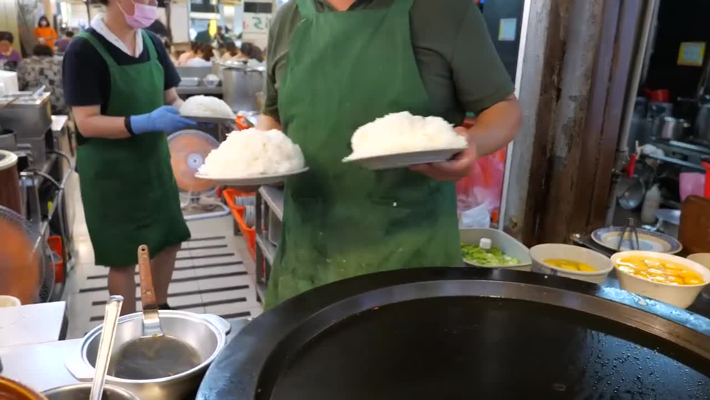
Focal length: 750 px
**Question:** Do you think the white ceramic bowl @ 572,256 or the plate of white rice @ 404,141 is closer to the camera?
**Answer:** the plate of white rice

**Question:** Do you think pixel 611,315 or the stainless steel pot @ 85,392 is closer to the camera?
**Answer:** the stainless steel pot @ 85,392

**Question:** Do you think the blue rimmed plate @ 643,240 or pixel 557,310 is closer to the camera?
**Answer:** pixel 557,310

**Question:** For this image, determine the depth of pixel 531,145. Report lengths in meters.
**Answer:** 2.203 m

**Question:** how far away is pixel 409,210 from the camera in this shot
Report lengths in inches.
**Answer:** 55.8 in

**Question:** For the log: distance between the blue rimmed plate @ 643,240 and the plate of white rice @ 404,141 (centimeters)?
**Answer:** 103.5 cm

